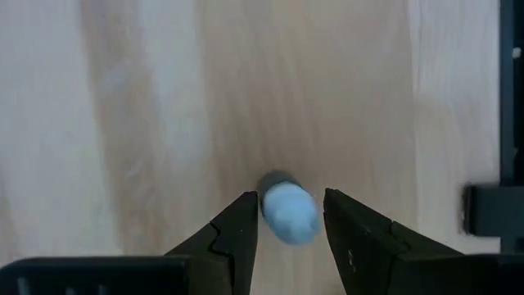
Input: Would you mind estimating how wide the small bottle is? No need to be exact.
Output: The small bottle: about 19 millimeters.
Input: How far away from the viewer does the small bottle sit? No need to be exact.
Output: It's about 98 millimeters away.
